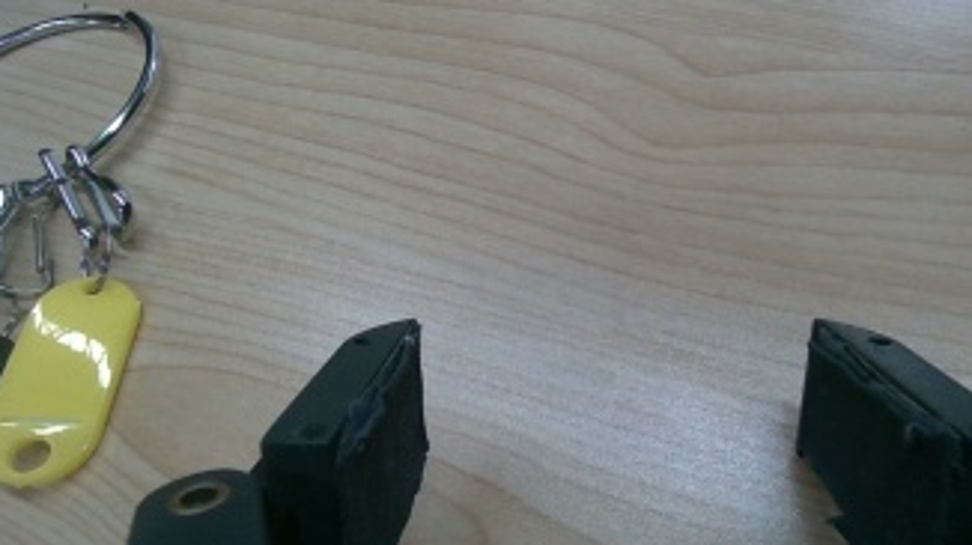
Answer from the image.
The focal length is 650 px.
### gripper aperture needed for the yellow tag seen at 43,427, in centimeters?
2.4 cm

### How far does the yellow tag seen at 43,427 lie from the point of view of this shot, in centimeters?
12.9 cm

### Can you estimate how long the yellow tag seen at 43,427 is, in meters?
0.047 m

